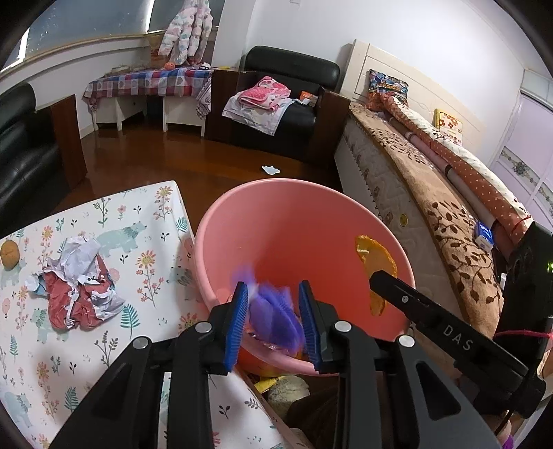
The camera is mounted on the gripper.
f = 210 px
- the spot at pixel <339, 282> vs the spot at pixel <224, 157> nearer: The spot at pixel <339, 282>
- lens-to-spot at pixel <131, 89> distance: 3.6 feet
- viewer distance to the spot at pixel <268, 189>: 0.8 feet
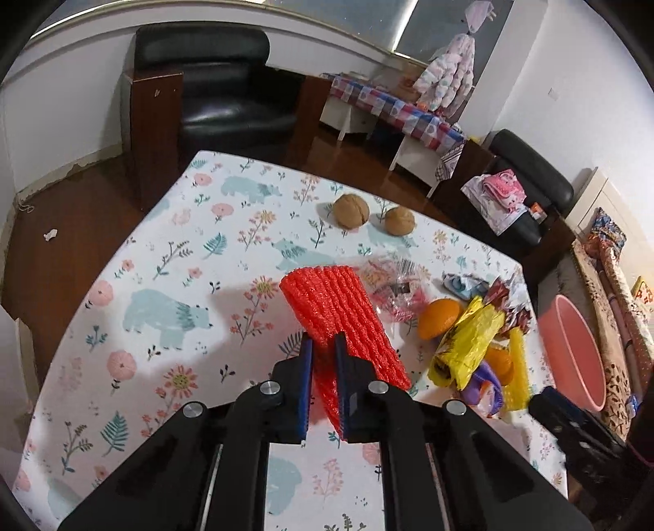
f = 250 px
- the spot at pixel <473, 384> vs the spot at pixel <319, 92> nearer: The spot at pixel <473, 384>
- lens-to-spot at pixel <383, 84> distance: 5.6 feet
- viewer distance to the spot at pixel <196, 201>: 0.7 feet
